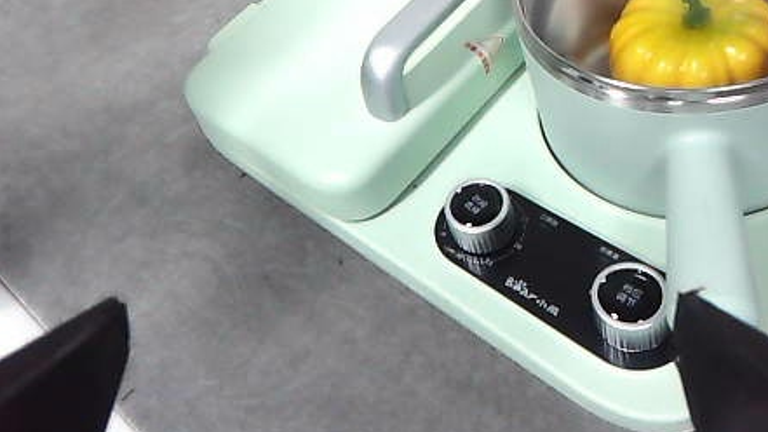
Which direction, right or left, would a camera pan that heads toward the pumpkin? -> Right
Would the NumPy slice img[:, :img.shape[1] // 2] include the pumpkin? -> No
